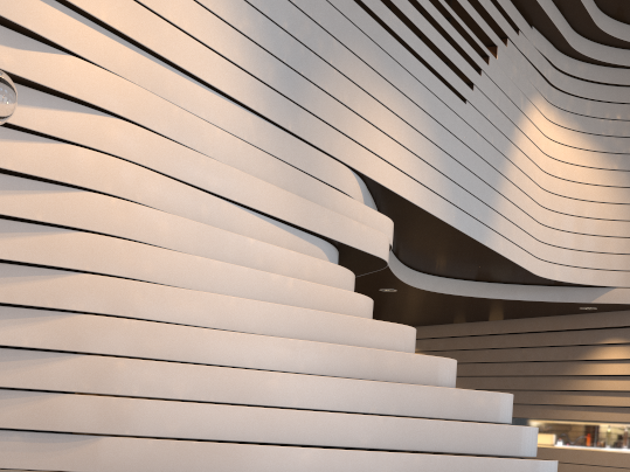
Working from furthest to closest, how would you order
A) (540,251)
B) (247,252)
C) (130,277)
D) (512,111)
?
1. (540,251)
2. (512,111)
3. (247,252)
4. (130,277)

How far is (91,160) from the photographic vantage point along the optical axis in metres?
4.63

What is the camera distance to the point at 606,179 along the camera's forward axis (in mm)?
11727

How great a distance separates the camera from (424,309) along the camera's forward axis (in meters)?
13.0

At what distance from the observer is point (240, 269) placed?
5.32m

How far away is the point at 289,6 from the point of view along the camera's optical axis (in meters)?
6.25

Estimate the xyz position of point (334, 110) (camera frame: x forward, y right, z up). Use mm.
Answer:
(6767, 116, 769)

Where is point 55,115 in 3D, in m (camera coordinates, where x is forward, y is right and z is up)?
(4.49, -1.11, 0.51)

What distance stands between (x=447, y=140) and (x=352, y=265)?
1.61m

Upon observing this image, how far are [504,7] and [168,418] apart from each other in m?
6.51

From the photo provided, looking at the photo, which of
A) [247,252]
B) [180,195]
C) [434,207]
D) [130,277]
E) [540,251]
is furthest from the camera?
[540,251]

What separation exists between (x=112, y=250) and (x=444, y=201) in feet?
14.3

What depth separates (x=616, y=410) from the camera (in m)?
12.4

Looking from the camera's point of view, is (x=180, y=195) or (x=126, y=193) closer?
(x=126, y=193)

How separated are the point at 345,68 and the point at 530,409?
7.73 meters

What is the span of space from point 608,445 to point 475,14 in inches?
240

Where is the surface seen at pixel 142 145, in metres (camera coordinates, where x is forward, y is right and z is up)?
(4.91, -0.81, 0.42)

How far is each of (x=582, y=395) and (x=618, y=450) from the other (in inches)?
32.2

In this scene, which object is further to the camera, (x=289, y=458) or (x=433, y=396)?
(x=433, y=396)

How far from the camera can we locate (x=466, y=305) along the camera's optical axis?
1241 centimetres

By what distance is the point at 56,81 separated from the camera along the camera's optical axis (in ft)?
14.6

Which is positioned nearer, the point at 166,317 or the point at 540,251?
the point at 166,317

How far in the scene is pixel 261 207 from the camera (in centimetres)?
581
